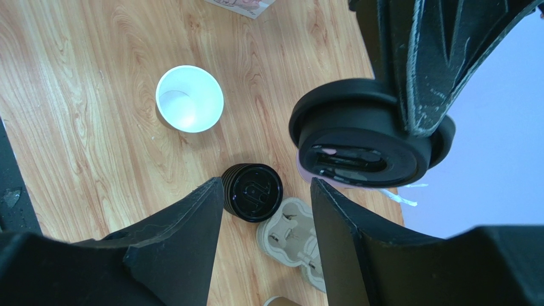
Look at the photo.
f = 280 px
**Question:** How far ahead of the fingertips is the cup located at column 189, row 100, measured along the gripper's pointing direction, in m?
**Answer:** About 0.263m, forward only.

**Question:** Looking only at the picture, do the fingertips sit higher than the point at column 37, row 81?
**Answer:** No.

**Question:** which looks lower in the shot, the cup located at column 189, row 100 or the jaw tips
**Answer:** The jaw tips are lower in the shot.

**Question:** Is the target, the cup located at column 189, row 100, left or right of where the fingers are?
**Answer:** Left, as far as I can tell.

